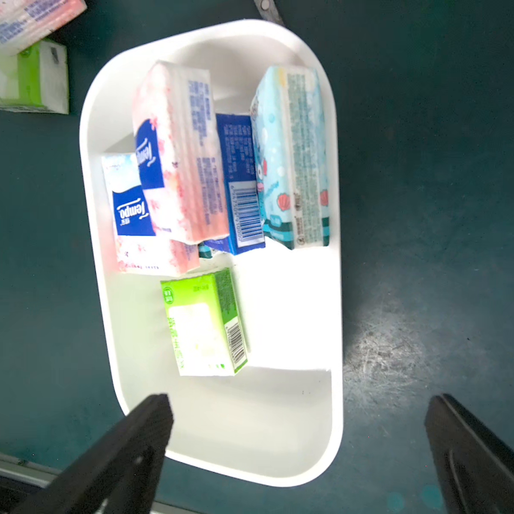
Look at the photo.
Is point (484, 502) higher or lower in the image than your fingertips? lower
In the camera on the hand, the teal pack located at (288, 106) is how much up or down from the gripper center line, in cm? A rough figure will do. 8cm up
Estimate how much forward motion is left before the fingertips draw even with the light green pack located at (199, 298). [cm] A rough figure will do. 12cm
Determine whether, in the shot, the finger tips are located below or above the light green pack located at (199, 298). below
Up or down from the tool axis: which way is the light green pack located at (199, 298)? down
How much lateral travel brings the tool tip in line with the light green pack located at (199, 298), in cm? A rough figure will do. 7cm left
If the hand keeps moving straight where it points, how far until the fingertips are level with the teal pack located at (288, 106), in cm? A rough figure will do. 8cm
